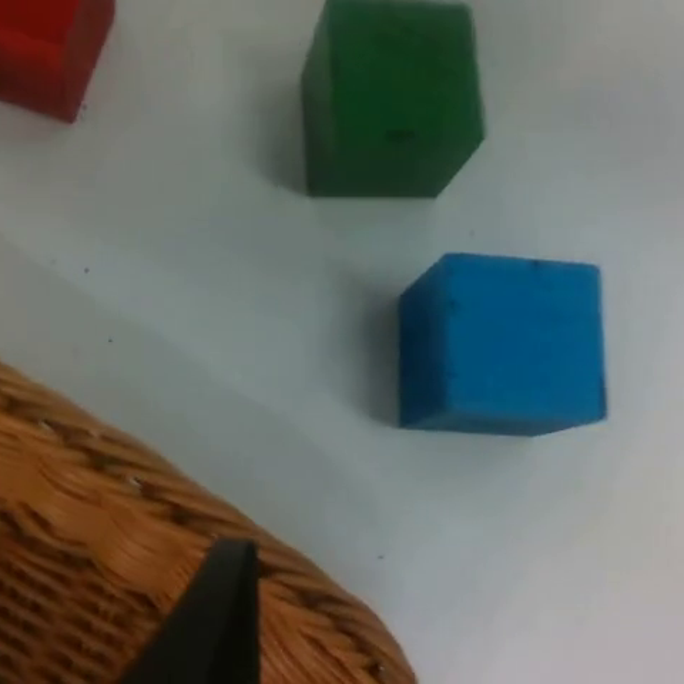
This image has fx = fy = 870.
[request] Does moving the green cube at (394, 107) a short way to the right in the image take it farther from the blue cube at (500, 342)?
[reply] no
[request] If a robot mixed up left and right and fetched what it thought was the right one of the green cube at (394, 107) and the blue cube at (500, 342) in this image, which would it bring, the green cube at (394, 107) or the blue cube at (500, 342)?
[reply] the green cube
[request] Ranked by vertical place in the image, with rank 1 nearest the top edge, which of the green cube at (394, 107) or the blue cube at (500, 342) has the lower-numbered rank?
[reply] the green cube
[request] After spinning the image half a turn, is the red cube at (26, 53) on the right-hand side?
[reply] yes
